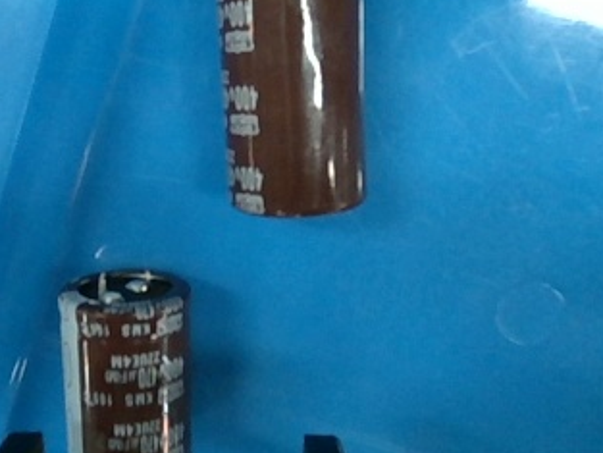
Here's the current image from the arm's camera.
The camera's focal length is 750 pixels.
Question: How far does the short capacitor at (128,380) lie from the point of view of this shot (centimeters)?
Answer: Roughly 16.0 centimeters

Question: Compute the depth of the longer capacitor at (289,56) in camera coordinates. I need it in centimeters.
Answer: Roughly 14.3 centimeters

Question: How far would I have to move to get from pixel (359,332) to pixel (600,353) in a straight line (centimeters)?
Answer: Roughly 5.8 centimeters

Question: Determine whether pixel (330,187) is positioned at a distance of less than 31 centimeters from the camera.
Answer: Yes

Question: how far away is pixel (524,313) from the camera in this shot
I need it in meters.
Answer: Roughly 0.186 meters

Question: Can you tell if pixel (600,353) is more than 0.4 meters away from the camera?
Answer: No

